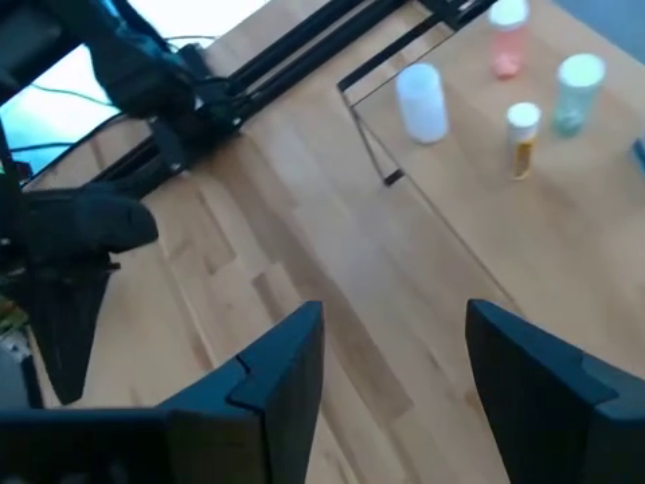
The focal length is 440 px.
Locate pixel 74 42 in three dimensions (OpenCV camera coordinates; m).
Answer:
(-0.250, -0.203, 0.463)

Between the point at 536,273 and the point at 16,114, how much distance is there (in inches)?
36.39

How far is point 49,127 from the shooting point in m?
0.792

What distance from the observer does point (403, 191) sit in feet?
1.698

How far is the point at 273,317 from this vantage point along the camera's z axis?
0.518 meters

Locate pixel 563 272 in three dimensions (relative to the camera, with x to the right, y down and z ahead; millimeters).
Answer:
(167, 21, 288)

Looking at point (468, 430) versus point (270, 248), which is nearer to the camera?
point (468, 430)

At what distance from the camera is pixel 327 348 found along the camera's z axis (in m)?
0.483

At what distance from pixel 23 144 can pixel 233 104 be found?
42.8 centimetres

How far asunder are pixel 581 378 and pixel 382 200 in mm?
467

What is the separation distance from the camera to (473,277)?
1.486 ft

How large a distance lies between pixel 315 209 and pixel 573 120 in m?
0.317

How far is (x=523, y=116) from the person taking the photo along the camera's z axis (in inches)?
10.21

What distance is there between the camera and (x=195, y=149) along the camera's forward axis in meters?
0.633

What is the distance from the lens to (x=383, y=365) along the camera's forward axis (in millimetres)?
455

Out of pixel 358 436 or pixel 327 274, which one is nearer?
pixel 358 436

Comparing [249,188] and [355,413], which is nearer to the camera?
[355,413]

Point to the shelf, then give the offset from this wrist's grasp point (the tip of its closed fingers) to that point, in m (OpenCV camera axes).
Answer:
(552, 257), offset (0.142, -0.008, 0.186)
